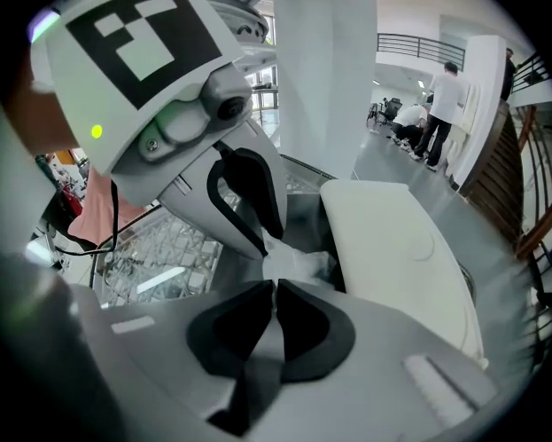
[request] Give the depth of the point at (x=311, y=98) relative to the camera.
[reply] approx. 286 millimetres
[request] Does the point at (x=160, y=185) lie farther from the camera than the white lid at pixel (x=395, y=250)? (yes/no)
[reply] no
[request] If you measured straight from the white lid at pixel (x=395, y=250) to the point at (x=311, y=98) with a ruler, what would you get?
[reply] approx. 407 millimetres
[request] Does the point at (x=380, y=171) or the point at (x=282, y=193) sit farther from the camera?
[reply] the point at (x=380, y=171)
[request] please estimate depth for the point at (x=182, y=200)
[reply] approx. 93 millimetres
